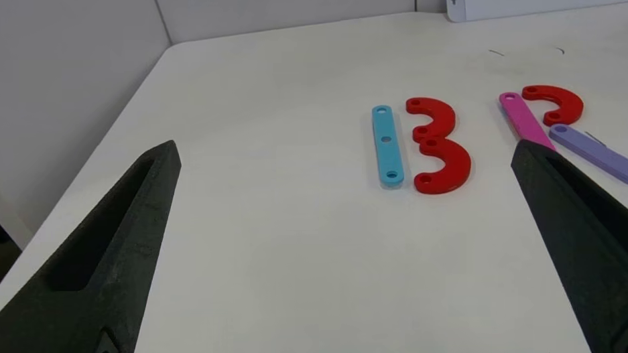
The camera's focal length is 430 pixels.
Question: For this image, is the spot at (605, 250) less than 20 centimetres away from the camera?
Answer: Yes.

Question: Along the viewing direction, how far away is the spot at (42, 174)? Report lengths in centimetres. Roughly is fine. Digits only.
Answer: 44

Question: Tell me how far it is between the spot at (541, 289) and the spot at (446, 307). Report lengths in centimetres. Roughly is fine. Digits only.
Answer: 6

